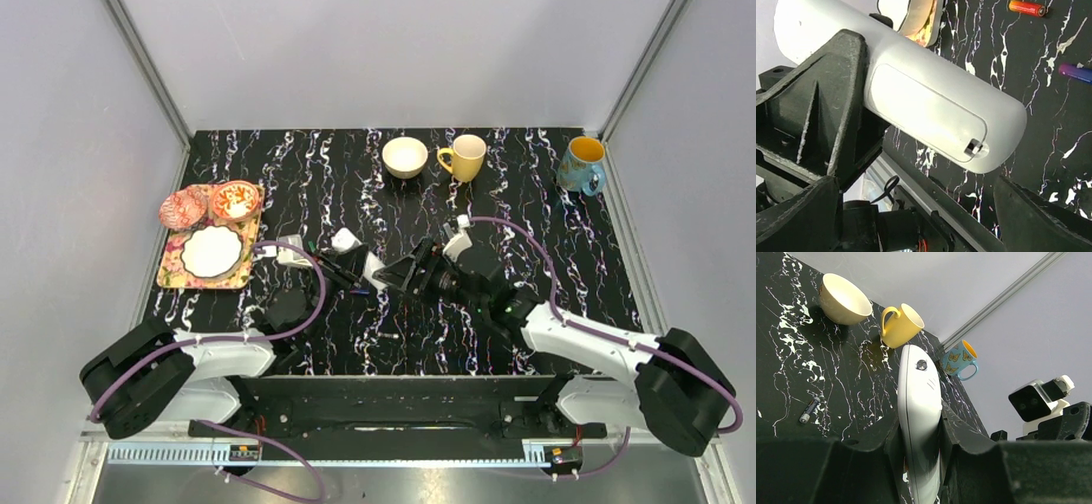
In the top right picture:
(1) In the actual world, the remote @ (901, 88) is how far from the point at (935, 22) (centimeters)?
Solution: 35.3 cm
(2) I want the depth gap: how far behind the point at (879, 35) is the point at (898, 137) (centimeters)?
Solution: 45.8 cm
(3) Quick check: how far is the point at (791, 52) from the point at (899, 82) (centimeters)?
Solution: 6.7 cm
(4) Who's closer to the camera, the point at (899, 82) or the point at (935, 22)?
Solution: The point at (899, 82)
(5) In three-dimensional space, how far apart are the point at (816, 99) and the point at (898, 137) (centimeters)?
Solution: 44.7 cm
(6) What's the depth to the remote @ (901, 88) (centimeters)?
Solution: 15.1 cm
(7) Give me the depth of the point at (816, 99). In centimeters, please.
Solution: 16.5 cm
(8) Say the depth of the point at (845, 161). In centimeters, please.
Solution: 17.3 cm
